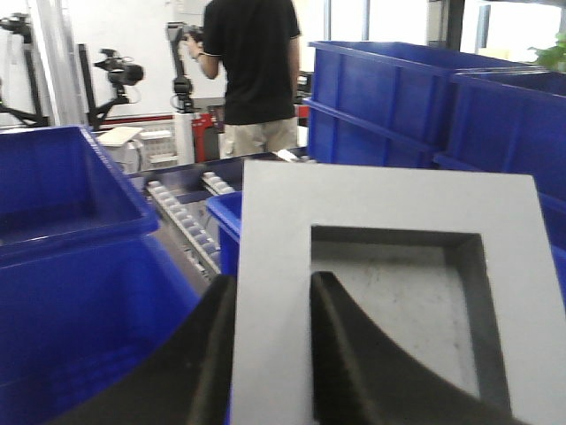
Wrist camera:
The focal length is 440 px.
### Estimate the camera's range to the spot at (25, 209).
91.1 centimeters

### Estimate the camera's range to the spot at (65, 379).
53.3 centimeters

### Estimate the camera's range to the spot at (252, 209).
12.8 centimeters

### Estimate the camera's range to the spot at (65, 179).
93.2 centimeters

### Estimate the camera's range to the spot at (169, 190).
114.6 centimeters

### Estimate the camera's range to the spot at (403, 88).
97.6 centimeters

